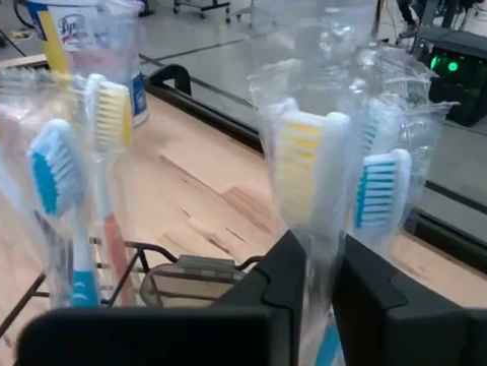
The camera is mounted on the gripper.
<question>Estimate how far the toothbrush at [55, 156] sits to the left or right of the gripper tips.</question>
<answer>8.0 cm left</answer>
